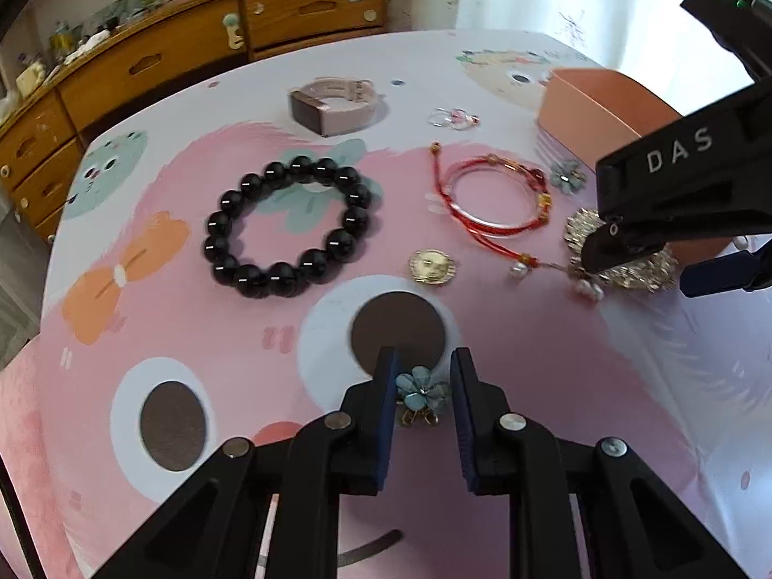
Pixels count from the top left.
Q: Judging by the image, how wide do you think the gold coin at (427, 265) is, in inches?
A: 0.9 inches
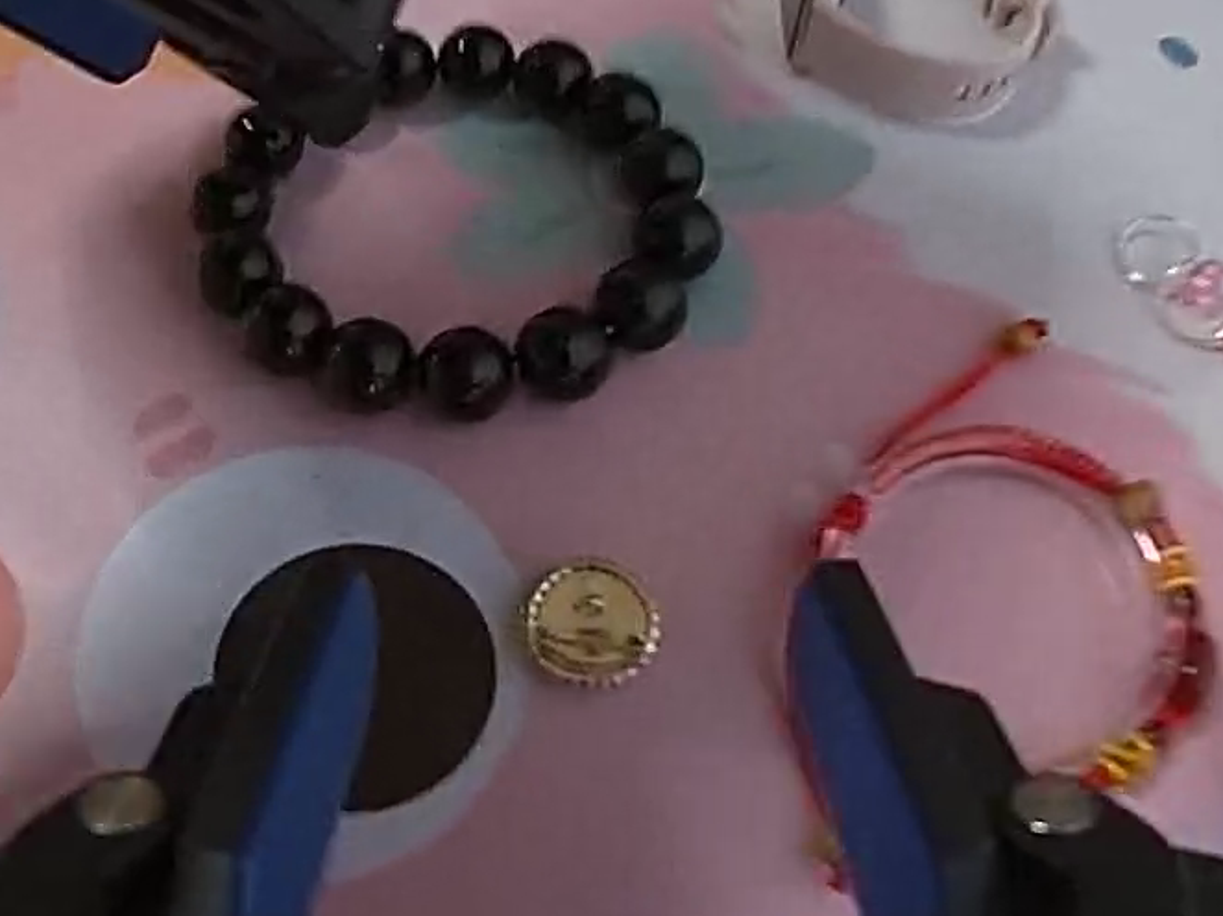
Q: Judging by the image, how wide do you think the round gold pendant at (592, 625) is, in inches?
A: 0.8 inches
